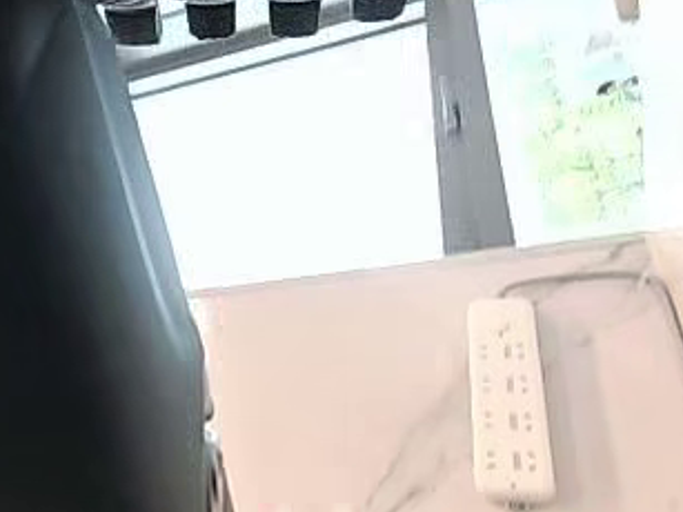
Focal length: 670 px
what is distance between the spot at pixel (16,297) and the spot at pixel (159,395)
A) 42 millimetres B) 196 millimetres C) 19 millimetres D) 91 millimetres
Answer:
C)
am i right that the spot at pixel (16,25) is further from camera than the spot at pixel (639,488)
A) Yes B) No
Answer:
B)
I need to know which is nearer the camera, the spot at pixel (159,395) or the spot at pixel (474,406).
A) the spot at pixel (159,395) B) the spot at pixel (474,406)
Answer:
A)
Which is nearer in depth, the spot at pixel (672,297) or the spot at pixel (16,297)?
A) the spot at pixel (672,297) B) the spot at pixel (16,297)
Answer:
B)
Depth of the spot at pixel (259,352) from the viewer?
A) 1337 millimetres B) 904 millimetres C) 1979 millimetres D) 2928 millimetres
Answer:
B)
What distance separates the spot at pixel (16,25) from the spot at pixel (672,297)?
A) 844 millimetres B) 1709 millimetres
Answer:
A)
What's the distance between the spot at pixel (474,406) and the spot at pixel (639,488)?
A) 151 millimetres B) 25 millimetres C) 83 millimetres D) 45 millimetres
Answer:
A)
